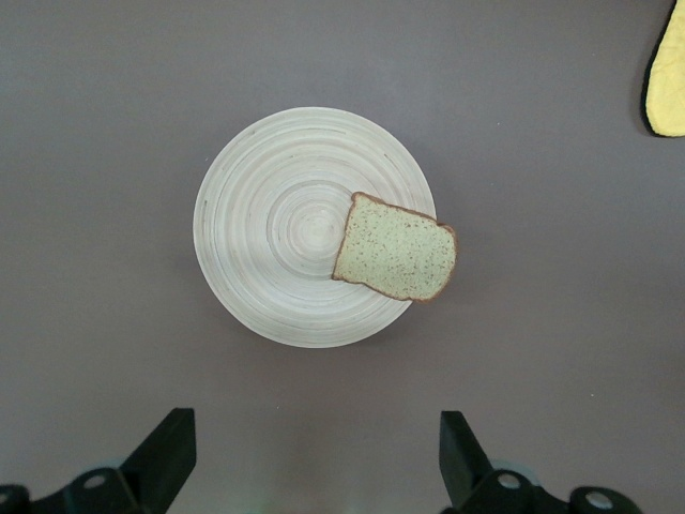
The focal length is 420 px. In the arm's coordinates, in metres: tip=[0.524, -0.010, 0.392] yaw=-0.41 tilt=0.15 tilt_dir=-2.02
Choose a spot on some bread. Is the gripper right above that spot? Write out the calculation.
Bread: at (396, 251)
Going straight down, the gripper lands at: (339, 238)
Gap right in the picture ≈ 0.070 m
Gap up in the picture ≈ -0.010 m
Picture right, in the arm's axes = (cos(yaw), sin(yaw)) = (cos(-0.41), sin(-0.41)) = (0.917, -0.399)
Picture up, in the arm's axes = (-sin(yaw), cos(yaw)) = (0.399, 0.917)
Move = gap right * picture right + gap up * picture up = 0.070 * (0.917, -0.399) + (-0.010) * (0.399, 0.917) = (0.060, -0.037) m
New position = tip + move = (0.524, -0.010) + (0.060, -0.037) = (0.584, -0.047) m
Distance to move = sqrt(0.060^2 + (-0.037)^2) = 0.070 m
Lined up (within 0.02 m)? 0.070 >= 0.02, so no
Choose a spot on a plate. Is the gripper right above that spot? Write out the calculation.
Plate: at (274, 197)
Going straight down, the gripper lands at: (339, 238)
Gap right in the picture ≈ -0.081 m
Gap up in the picture ≈ 0.054 m
Picture right, in the arm's axes = (cos(yaw), sin(yaw)) = (cos(-0.41), sin(-0.41)) = (0.917, -0.399)
Picture up, in the arm's axes = (-sin(yaw), cos(yaw)) = (0.399, 0.917)
Move = gap right * picture right + gap up * picture up = -0.081 * (0.917, -0.399) + 0.054 * (0.399, 0.917) = (-0.053, 0.082) m
New position = tip + move = (0.524, -0.010) + (-0.053, 0.082) = (0.471, 0.072) m
Distance to move = sqrt((-0.053)^2 + 0.082^2) = 0.098 m
Lined up (within 0.02 m)? 0.098 >= 0.02, so no
